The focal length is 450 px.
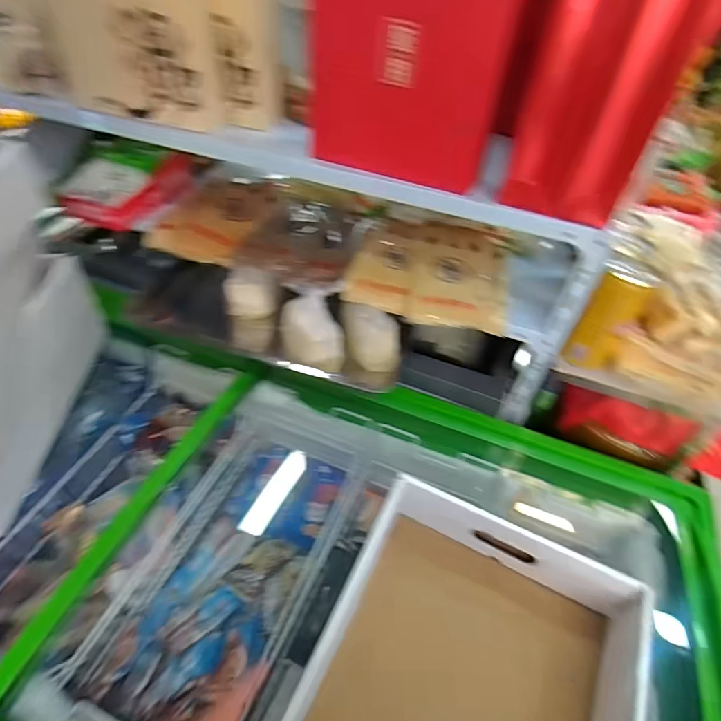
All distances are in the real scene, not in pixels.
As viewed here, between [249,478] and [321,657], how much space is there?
0.581m

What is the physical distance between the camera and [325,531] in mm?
900

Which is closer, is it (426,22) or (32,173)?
(426,22)

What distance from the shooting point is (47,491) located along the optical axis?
87.5 cm

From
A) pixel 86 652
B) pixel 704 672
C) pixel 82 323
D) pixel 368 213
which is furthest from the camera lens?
pixel 368 213

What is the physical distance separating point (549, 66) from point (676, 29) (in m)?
0.137

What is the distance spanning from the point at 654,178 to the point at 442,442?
82.2cm

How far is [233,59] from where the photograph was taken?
0.826 metres

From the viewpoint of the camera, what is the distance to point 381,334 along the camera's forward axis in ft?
2.947

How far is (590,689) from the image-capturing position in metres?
0.557

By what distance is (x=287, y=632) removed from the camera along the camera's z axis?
2.491 feet

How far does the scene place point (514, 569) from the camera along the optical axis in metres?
0.644

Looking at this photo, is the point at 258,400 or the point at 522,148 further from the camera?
the point at 258,400

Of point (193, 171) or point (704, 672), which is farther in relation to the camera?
point (193, 171)

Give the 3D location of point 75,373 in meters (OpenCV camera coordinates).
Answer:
(-0.525, 0.027, 0.814)

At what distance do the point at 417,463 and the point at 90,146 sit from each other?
3.323ft

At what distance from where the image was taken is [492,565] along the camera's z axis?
661 mm

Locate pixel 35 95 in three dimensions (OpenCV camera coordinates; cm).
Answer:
(-65.9, -53.3, 92.6)

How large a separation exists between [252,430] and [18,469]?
442 mm

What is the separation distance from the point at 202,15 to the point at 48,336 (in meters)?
0.596

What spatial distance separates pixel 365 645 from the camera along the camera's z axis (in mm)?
692

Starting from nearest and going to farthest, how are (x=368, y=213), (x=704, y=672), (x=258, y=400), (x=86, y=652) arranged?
(x=704, y=672) → (x=86, y=652) → (x=258, y=400) → (x=368, y=213)

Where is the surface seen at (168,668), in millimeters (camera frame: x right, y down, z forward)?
(-318, 511, 708)
